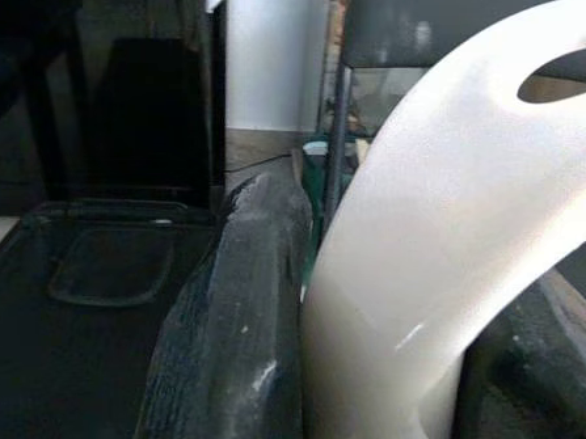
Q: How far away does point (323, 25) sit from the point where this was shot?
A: 109.1 centimeters.
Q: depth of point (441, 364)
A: 6.0 centimeters.
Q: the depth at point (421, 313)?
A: 5.9 centimeters.
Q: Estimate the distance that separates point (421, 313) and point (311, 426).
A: 2.1 centimeters.
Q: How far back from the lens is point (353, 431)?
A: 6.4 centimeters.
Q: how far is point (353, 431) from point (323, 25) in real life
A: 111.5 centimeters.
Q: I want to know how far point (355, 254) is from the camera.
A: 6.5 centimeters.
